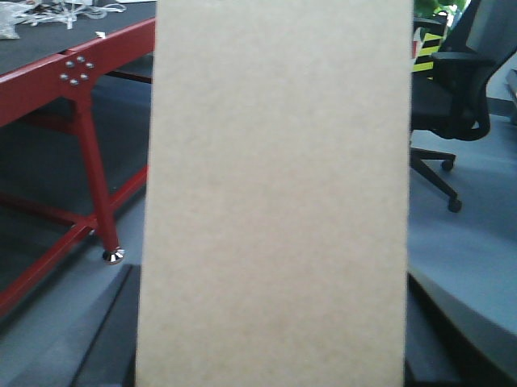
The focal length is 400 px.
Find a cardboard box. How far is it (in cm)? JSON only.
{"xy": [275, 185], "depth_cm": 7.3}
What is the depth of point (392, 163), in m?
0.07
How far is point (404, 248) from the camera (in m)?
0.07
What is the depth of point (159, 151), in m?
0.07
